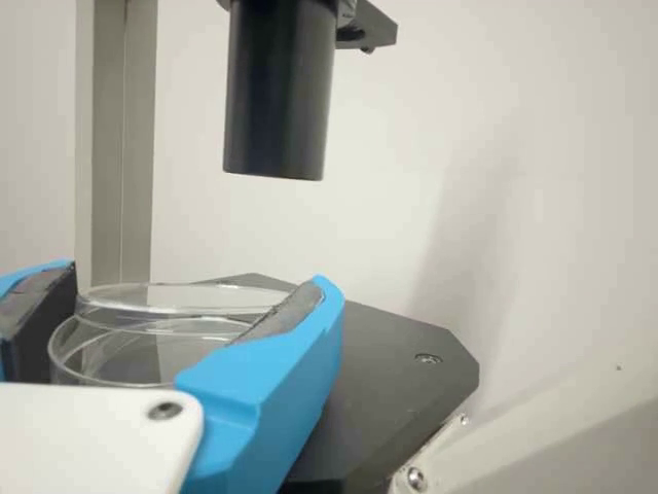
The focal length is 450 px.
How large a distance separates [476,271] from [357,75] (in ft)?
0.64

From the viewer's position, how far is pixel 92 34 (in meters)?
0.25

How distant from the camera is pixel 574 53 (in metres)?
0.31

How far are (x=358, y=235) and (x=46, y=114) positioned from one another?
0.54 metres

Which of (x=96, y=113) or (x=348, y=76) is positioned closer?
(x=96, y=113)

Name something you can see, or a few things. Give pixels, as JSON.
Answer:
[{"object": "dark condenser tube", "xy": [277, 94]}]

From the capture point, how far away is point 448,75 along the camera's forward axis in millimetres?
354

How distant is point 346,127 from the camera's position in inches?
15.87

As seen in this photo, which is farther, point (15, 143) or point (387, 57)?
point (15, 143)

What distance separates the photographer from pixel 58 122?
2.156ft

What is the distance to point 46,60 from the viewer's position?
0.64m

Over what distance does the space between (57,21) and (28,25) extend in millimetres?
68

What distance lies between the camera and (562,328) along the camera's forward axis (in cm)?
33.7

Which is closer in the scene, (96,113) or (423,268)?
(96,113)

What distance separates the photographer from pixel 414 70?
0.37 m

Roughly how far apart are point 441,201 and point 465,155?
0.134 feet

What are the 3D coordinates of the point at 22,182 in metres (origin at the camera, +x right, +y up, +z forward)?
(-0.495, 0.103, 0.728)

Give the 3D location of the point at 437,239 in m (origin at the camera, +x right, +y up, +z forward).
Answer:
(0.091, 0.006, 0.380)
